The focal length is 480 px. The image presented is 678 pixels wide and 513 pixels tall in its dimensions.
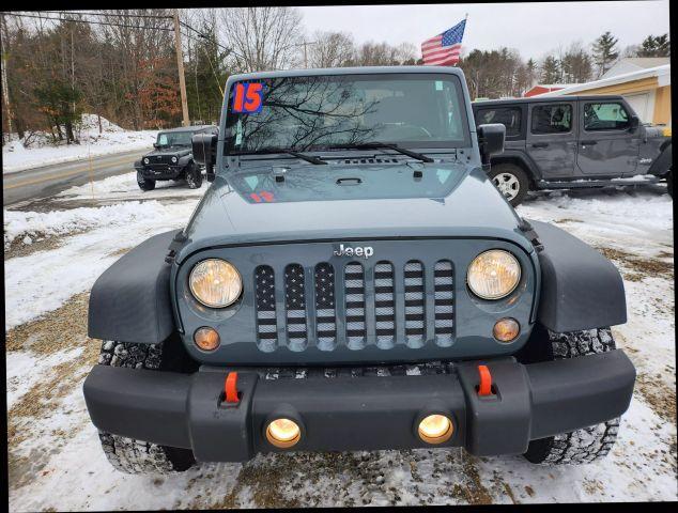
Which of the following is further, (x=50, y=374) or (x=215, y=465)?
(x=50, y=374)

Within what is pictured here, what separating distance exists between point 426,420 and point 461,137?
1.82 meters

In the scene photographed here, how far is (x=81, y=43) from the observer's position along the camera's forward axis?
3397cm

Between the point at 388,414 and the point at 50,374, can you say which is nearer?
the point at 388,414

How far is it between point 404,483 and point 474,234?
118cm

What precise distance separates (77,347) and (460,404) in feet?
10.3

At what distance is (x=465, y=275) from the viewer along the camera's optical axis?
1.76m

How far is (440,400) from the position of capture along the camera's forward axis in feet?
5.42

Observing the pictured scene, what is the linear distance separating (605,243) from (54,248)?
725 centimetres

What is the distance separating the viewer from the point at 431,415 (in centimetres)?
163

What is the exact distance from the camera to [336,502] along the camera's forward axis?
2.08m

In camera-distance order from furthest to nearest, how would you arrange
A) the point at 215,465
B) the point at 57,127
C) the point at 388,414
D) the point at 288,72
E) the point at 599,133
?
the point at 57,127
the point at 599,133
the point at 288,72
the point at 215,465
the point at 388,414

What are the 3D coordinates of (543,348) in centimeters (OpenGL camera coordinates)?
(87, -39, -204)

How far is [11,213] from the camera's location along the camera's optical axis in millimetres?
8422

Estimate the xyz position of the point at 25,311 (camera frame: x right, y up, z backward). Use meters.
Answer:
(-2.88, -0.51, -4.44)

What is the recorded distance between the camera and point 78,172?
59.0 ft

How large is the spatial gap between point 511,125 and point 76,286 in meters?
7.04

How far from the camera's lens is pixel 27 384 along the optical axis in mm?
3162

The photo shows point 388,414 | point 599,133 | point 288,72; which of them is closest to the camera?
point 388,414

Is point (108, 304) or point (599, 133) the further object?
point (599, 133)

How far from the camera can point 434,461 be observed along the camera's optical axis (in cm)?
228

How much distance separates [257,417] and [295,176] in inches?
51.1

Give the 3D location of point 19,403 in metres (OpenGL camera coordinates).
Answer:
(-1.93, -0.89, -2.93)
